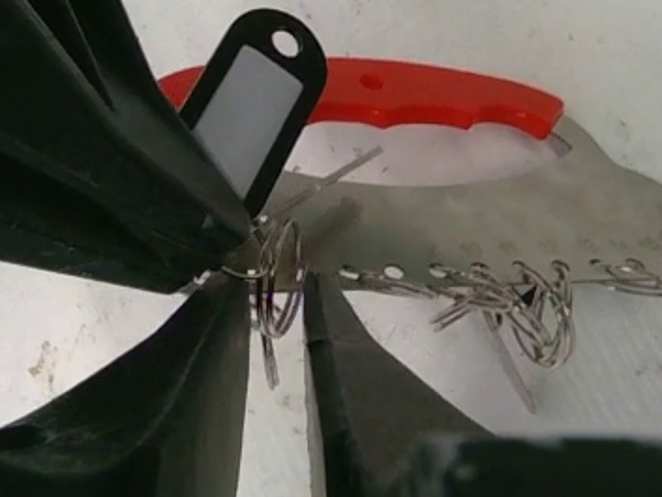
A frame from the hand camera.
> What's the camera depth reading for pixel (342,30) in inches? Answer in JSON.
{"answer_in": 11}
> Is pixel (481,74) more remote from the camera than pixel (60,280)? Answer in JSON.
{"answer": false}
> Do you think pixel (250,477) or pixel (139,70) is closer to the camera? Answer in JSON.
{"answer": "pixel (139,70)"}
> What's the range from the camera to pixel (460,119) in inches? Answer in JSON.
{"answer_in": 9}
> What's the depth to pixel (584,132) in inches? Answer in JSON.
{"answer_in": 9}
